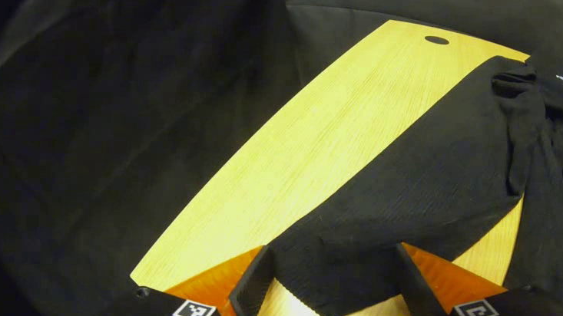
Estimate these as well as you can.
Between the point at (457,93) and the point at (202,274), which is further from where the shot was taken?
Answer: the point at (457,93)
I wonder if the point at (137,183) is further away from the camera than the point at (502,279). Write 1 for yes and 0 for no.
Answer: 1
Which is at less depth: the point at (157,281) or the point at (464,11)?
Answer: the point at (157,281)
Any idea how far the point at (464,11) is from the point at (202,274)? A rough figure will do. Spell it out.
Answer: eighty-four centimetres
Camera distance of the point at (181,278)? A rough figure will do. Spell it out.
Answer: thirteen centimetres
